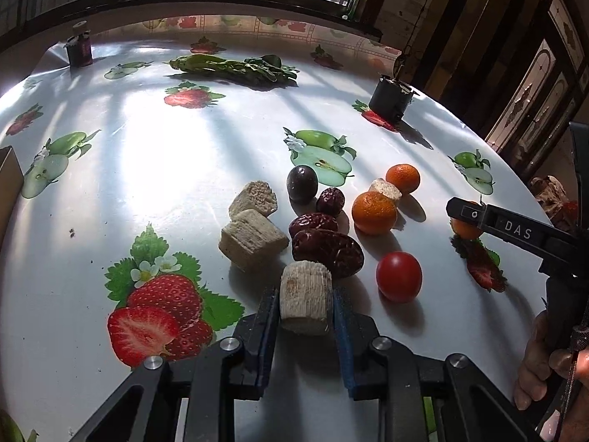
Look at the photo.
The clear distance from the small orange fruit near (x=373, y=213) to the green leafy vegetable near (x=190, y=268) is 11 cm.
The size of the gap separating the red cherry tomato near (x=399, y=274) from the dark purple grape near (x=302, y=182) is 7 cm.
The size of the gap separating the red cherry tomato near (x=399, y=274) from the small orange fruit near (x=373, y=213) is 3 cm.
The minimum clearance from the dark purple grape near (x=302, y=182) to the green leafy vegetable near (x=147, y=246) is 9 cm.
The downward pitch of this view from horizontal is 48 degrees.
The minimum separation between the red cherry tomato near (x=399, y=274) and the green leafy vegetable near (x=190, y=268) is 10 cm.
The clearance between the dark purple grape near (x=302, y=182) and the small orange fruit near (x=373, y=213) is 3 cm.
